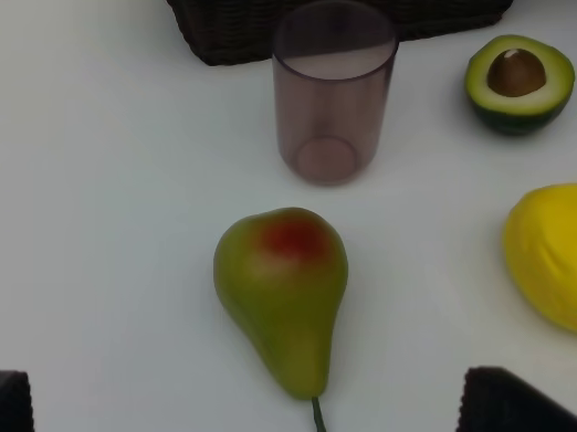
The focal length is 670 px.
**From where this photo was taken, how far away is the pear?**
335 mm

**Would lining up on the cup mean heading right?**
yes

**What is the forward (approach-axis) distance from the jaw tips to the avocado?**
315 mm

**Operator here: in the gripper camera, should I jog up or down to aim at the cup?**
up

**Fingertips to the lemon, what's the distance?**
279 mm

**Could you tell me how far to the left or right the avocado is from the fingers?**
176 mm right

